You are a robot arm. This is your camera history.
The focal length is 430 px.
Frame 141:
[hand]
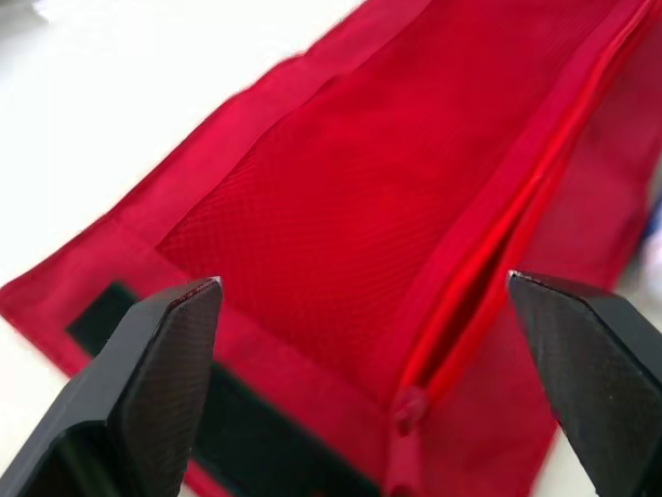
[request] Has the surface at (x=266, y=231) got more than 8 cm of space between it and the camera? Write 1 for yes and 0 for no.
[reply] 1
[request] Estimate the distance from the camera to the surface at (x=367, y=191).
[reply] 17.6 cm
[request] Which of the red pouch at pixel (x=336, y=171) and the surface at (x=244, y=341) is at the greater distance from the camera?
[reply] the red pouch at pixel (x=336, y=171)
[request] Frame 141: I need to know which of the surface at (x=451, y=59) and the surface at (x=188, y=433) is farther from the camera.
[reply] the surface at (x=451, y=59)
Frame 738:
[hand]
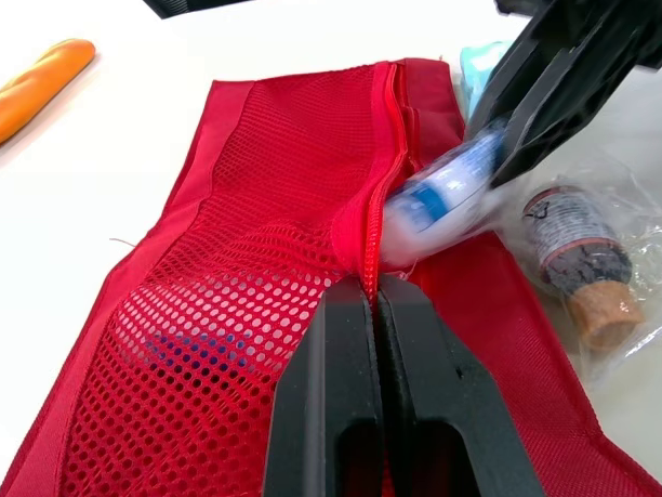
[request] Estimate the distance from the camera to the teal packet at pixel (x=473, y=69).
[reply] 24.1 cm
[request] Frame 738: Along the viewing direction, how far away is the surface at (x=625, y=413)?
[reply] 12.2 cm
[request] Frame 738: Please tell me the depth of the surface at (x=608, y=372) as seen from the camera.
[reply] 13.3 cm
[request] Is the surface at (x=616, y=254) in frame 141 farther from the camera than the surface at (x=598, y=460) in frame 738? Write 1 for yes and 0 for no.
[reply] 1
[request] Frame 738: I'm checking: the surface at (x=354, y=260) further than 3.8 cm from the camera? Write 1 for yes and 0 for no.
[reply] 1
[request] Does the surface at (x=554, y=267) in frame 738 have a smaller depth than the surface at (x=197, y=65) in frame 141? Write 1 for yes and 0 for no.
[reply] 1
